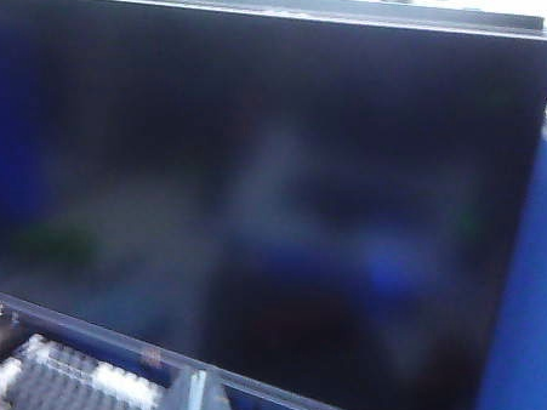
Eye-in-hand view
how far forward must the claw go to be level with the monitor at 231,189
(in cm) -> 33.8
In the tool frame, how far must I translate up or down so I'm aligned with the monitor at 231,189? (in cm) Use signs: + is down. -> 19.1
